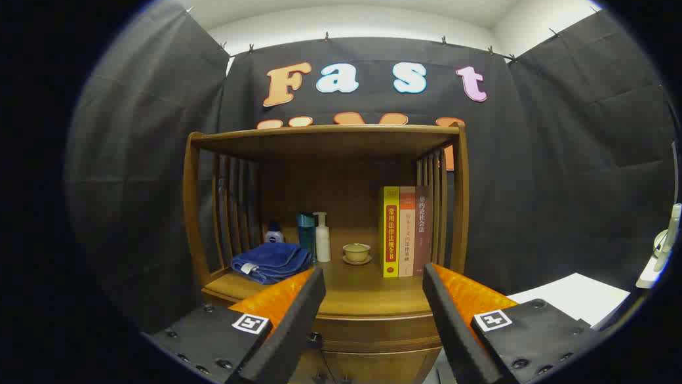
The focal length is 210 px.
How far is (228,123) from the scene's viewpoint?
42.71 inches

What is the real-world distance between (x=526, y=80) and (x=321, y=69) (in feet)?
4.409

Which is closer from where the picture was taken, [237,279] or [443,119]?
[237,279]

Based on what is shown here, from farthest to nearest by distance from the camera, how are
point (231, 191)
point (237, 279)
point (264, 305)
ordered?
point (231, 191)
point (237, 279)
point (264, 305)

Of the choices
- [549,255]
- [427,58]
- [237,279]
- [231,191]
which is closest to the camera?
[237,279]

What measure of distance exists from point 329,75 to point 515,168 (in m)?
1.221

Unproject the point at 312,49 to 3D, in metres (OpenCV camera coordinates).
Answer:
(-0.230, -1.026, 1.074)

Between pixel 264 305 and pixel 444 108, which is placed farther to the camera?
pixel 444 108

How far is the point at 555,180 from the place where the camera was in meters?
0.709

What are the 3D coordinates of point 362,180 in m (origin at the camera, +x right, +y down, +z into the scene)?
(0.071, -0.041, 0.695)

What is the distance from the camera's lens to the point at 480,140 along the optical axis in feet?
3.127

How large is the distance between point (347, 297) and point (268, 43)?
5.745ft

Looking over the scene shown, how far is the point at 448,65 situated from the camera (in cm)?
97.7

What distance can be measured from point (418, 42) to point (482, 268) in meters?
1.666

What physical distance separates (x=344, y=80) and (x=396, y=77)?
11.52 inches

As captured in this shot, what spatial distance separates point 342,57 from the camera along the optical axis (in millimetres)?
1051

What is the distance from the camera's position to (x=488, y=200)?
3.083 ft

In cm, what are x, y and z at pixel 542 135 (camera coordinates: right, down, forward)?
(113.4, -36.6, 77.4)

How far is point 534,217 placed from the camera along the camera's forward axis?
837 millimetres

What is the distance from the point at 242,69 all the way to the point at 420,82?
115.8 centimetres

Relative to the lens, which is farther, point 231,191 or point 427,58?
point 427,58

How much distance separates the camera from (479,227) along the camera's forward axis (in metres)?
0.954

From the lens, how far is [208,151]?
1.562ft
